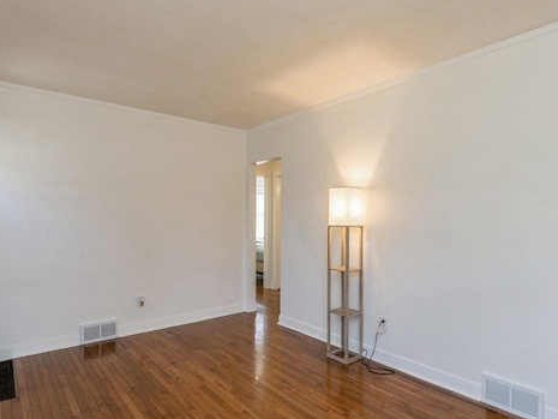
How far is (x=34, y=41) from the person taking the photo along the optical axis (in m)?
2.67

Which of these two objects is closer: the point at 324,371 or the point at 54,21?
the point at 54,21

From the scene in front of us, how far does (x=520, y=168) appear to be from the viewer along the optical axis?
2.54 metres

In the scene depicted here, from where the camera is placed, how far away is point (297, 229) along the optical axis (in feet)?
14.5

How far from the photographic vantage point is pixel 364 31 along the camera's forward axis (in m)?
2.50

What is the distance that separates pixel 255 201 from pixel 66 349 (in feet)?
9.57

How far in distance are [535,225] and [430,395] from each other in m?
1.49

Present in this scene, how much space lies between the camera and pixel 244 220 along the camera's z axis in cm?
522

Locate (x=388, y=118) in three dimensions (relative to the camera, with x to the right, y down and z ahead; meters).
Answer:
(1.02, -0.85, 3.42)

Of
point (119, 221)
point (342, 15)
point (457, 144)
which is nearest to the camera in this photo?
point (342, 15)

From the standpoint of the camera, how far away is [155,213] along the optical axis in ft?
14.5

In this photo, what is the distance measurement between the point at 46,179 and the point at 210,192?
74.1 inches

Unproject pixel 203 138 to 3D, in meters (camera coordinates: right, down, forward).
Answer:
(-1.01, -0.94, 4.86)

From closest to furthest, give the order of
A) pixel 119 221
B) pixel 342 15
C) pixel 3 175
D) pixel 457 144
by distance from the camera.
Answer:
pixel 342 15
pixel 457 144
pixel 3 175
pixel 119 221

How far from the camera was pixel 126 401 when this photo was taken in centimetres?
267

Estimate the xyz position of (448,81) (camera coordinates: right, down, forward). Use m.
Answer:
(1.37, -1.03, 2.96)

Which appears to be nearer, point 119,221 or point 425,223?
point 425,223

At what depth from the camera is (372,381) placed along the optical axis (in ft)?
9.96

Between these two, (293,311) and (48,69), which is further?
(293,311)

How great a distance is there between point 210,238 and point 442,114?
318cm

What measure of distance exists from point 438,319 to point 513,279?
68 cm

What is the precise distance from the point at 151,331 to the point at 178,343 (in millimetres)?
562

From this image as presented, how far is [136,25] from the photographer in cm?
244
